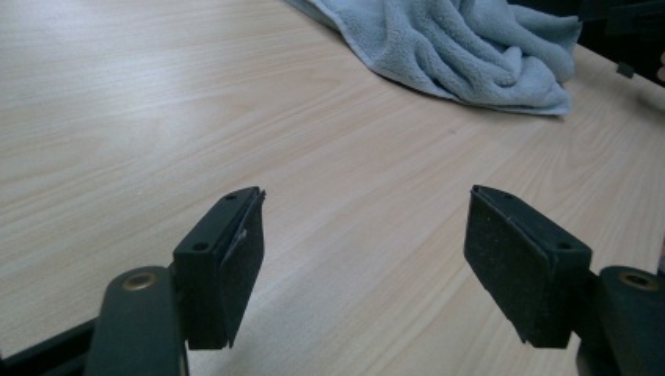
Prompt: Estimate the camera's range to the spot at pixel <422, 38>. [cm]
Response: About 28.7 centimetres from the camera.

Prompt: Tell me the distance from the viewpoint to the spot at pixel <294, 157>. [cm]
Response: The spot at pixel <294, 157> sits about 20.4 centimetres away.

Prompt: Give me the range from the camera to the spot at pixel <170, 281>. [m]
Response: Depth: 0.066 metres.

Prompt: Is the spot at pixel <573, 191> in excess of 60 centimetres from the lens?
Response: no

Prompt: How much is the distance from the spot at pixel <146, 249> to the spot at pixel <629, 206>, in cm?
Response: Around 32.7 centimetres.

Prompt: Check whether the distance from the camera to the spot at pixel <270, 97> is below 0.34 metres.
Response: yes

